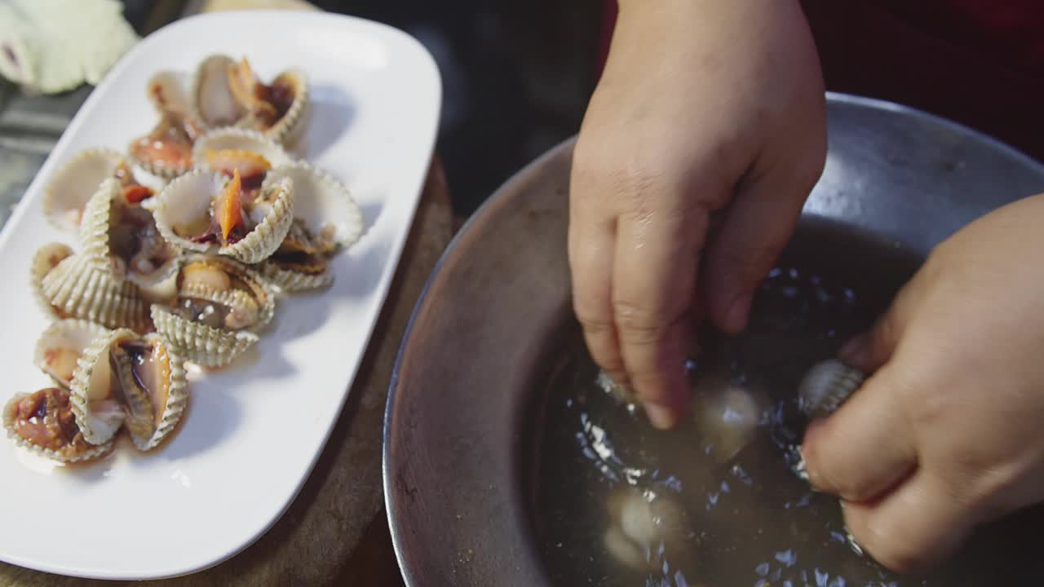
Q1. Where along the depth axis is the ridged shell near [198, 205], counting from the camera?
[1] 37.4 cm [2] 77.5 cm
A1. [1] 37.4 cm

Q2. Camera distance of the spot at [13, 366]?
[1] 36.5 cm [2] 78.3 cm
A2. [1] 36.5 cm

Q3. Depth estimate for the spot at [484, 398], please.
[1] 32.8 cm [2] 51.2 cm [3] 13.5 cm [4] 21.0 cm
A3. [1] 32.8 cm

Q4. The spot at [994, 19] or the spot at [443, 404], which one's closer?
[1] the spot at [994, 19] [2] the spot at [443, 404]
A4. [2] the spot at [443, 404]

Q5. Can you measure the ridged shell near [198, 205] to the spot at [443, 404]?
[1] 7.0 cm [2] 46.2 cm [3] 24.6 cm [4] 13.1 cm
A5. [4] 13.1 cm

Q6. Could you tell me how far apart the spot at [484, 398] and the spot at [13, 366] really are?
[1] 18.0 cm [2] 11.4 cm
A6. [1] 18.0 cm

